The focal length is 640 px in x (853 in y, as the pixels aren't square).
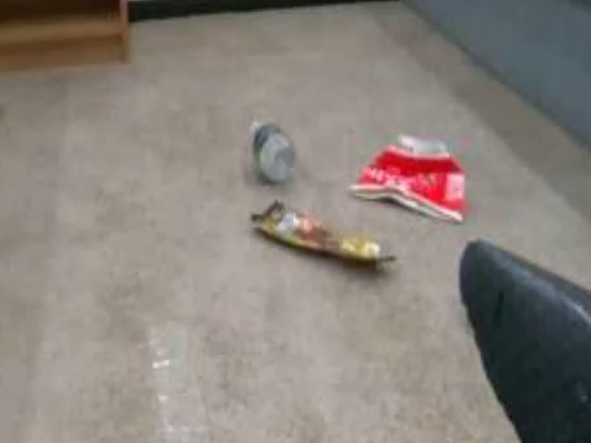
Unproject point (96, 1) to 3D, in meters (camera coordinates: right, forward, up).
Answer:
(-0.536, 1.678, 0.449)

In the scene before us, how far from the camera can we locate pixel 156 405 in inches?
26.02

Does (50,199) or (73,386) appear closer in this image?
(73,386)

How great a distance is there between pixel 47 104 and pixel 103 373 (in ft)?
2.567

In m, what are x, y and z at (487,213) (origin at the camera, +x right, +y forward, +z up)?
(0.279, 1.021, 0.007)

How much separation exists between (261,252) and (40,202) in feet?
1.248

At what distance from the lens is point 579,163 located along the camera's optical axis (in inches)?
45.75

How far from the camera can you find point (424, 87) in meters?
1.430

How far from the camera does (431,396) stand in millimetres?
707

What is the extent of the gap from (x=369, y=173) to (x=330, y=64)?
0.522m

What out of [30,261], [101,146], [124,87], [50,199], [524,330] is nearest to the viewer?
[524,330]

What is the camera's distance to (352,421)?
67.0 cm

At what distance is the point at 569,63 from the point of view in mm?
1225

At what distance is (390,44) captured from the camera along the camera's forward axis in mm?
1672

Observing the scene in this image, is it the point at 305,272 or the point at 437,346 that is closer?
the point at 437,346

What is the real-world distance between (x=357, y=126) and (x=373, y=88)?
0.613ft

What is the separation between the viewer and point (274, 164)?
104.0 cm

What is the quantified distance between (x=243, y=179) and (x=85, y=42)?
26.80 inches

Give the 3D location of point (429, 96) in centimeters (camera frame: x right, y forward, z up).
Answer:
(26.5, 138.9, 18.9)

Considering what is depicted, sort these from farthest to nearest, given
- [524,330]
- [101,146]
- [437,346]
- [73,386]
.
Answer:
[101,146], [437,346], [73,386], [524,330]

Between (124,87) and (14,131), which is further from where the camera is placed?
(124,87)

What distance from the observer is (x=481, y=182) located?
43.47 inches

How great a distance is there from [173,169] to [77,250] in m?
0.256
